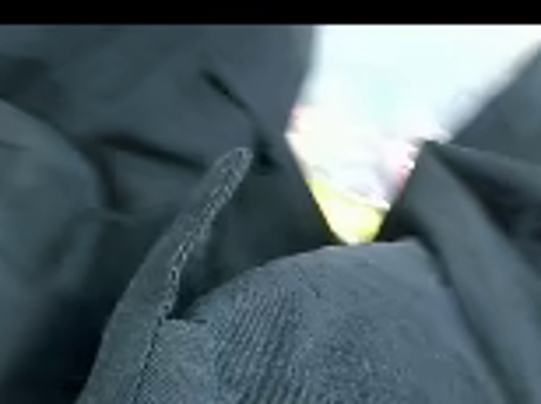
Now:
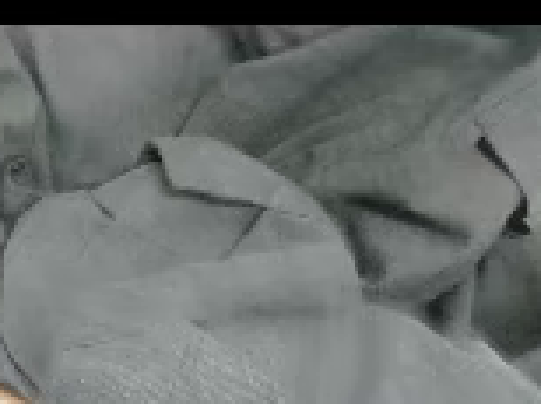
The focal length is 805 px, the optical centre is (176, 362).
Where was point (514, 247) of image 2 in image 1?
[264, 184]
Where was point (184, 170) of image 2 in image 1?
out of view
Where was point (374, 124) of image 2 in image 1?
[116, 66]
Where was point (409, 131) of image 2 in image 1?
[147, 71]
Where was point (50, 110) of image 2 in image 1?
out of view
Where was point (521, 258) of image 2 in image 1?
[271, 192]
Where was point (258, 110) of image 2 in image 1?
[7, 56]
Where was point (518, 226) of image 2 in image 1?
[262, 161]
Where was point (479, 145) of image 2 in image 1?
[212, 82]
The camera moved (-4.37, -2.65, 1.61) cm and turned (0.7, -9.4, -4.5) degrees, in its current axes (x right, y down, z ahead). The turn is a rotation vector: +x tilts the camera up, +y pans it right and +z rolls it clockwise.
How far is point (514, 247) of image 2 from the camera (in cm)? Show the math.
Match in image 1: (264, 184)
Lens distortion: small
Corrected for the turn = (264, 184) rotated by (-0.7, 9.4, 4.5) degrees = (415, 201)
Disparity in x = 415 - 514 = -99 px
Pixels from centre = 415 - 176 = 239 px
Depth = (focal length * move right - pixels from centre * move ahead) / disparity = (805 * (-4.37) - 239 * 1.61) / (-99) = (-3517.85 - 384.79) / (-99) = -3902.64 / (-99) = 39.4 cm
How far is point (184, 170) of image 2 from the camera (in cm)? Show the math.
Match in image 1: out of view, so can't triangulate
Estimated depth ≈ 34.3 cm
